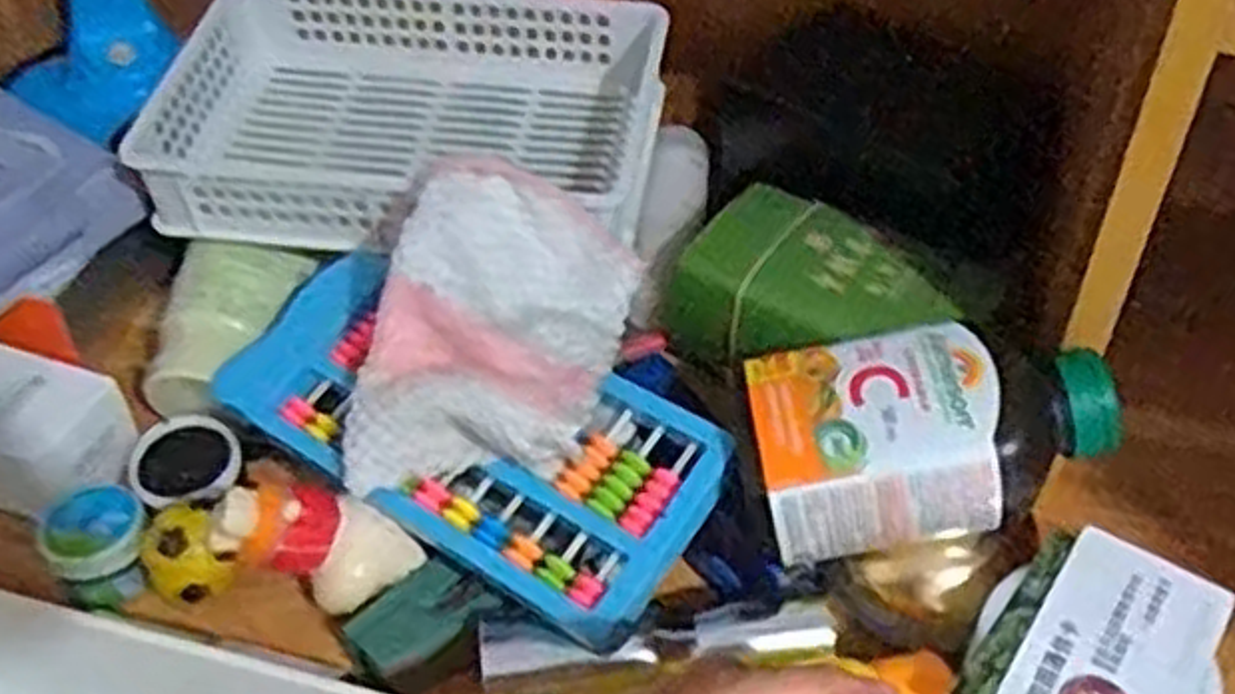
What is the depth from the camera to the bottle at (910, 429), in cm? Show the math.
Opposite edges: (759, 465), (1120, 400)
True size across the line of sight ≈ 13.7 cm
Size in pixels = sqrt((1120 - 759)^2 + (465 - 400)^2) = 367 px
Focal length ≈ 1210 px
Distance from the camera = focal length * true size / size in pixels = 1210 * 13.7 / 367 = 45.2 cm
